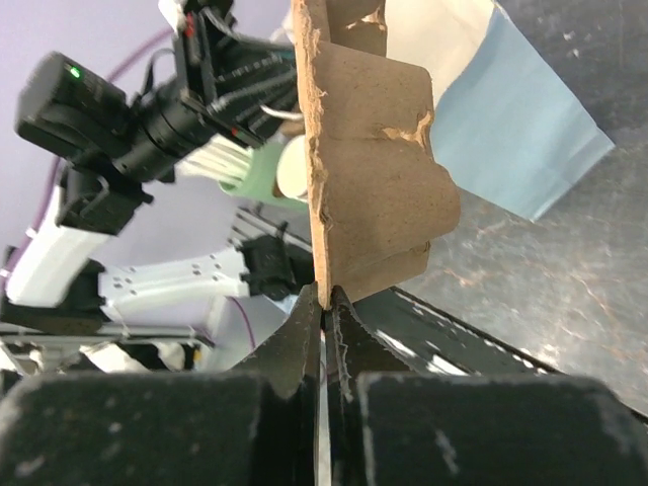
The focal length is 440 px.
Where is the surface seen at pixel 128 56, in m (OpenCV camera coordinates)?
(-0.333, -0.318, 0.745)

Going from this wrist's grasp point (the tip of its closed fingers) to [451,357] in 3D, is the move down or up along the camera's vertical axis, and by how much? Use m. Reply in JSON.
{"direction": "down", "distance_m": 0.124}

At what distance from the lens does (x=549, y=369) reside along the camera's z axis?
0.45 metres

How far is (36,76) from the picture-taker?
318mm

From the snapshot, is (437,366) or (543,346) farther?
(437,366)

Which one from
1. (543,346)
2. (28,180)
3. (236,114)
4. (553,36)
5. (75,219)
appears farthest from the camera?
(28,180)

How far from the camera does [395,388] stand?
0.03 metres

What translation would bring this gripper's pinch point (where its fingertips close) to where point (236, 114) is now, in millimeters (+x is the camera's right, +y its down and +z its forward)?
(-63, -109, 163)

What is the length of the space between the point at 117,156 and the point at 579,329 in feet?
1.52

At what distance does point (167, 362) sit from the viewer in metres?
0.98

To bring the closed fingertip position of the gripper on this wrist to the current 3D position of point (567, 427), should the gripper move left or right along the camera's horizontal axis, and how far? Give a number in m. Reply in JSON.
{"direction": "right", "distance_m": 0.017}

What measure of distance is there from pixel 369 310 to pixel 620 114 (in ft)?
1.27

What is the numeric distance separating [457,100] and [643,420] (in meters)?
0.34

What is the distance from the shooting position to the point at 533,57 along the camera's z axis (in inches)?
12.03

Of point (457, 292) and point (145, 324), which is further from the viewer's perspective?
point (145, 324)

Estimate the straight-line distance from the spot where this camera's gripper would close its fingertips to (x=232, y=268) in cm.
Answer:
49.3

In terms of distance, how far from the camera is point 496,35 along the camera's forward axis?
0.893 feet

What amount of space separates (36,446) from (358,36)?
0.18m

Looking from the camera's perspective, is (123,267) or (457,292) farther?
(123,267)

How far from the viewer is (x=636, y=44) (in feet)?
1.43

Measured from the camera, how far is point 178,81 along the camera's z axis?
31.9 cm

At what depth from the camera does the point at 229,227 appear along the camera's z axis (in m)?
0.97

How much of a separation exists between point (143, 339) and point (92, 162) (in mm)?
654

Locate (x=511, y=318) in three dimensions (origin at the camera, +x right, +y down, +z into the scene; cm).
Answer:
(21.1, 8.5, 48.8)

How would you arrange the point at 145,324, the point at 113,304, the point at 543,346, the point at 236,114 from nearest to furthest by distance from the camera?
the point at 236,114 < the point at 543,346 < the point at 113,304 < the point at 145,324

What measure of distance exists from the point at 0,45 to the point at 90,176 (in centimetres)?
43.9

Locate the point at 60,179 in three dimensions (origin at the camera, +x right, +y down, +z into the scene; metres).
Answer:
(-0.248, -0.059, 0.412)
